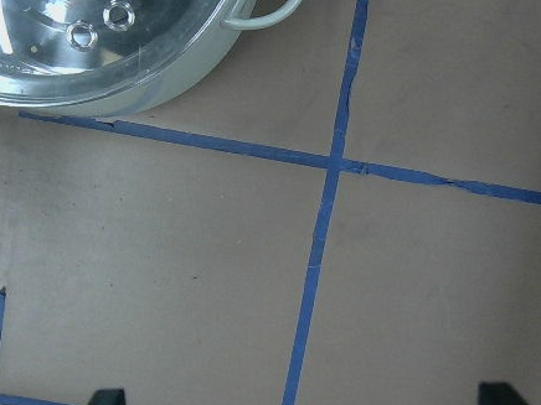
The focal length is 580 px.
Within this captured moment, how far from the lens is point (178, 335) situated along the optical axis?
1.541ft

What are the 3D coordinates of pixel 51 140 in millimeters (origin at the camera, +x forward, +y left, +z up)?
(445, 171, 48)

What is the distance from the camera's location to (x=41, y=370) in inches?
18.58

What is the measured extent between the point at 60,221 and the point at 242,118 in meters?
0.166

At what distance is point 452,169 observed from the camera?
17.92 inches

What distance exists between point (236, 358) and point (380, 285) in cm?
13.1

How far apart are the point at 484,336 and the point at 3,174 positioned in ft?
1.333

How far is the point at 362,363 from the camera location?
47.6 cm

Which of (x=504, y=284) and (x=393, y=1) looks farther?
(x=504, y=284)

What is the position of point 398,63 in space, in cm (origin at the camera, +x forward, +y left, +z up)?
(44.3, -9.8, 10.7)

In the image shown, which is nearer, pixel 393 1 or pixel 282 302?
pixel 393 1

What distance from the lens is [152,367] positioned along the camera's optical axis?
47.3cm

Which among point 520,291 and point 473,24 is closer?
point 473,24

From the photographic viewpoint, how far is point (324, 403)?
0.480 meters

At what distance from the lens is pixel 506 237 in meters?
0.464

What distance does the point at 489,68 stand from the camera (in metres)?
0.445

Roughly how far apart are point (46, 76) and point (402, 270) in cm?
30.2

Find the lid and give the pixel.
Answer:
(41, 5)
